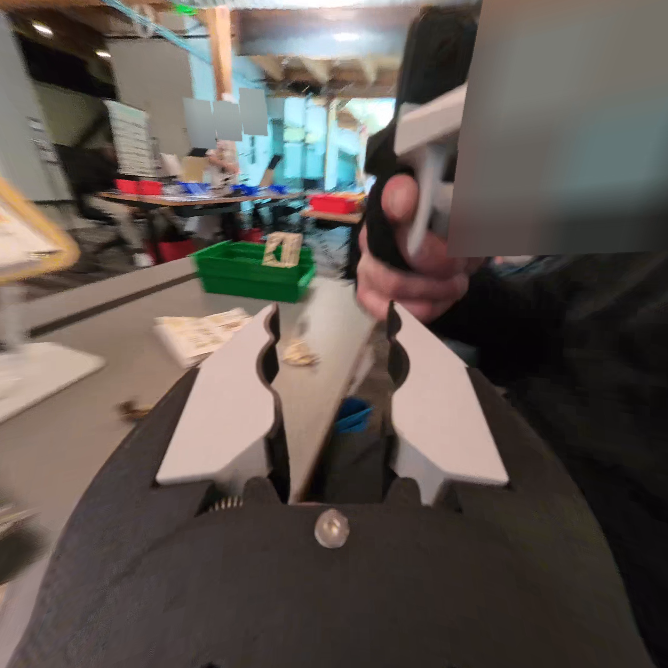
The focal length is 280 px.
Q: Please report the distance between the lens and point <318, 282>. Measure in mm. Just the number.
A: 916
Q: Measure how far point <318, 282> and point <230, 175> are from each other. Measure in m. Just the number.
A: 3.578
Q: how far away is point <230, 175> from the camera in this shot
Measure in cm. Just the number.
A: 365.8
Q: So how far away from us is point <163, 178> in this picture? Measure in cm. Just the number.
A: 270.6
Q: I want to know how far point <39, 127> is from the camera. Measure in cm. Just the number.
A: 223.6
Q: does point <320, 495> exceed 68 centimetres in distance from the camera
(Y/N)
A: N.
